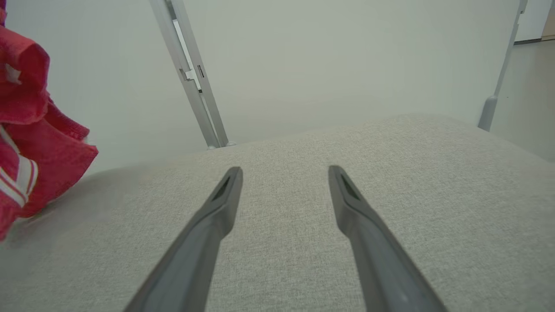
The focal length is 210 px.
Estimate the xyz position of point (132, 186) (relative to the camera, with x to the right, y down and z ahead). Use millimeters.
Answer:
(-243, 52, 353)

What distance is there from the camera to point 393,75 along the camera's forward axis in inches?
25.69

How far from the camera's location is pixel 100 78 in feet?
2.043

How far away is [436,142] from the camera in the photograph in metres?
0.319

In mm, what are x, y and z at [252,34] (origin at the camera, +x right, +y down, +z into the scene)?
(-69, -333, 586)

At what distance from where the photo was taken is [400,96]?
0.687 metres

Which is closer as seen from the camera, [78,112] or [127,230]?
[127,230]

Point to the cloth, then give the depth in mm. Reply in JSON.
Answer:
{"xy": [44, 164], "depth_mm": 301}

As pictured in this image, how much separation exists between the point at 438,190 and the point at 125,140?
2.804 feet

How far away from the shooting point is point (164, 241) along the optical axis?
0.773 ft

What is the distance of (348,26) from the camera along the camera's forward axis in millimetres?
584

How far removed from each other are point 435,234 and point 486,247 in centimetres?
3.8

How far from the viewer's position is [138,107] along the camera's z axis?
2.197ft

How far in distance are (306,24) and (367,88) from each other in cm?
26.7

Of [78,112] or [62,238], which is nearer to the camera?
[62,238]

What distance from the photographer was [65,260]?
0.236 m

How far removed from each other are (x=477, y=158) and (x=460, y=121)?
5.83 inches
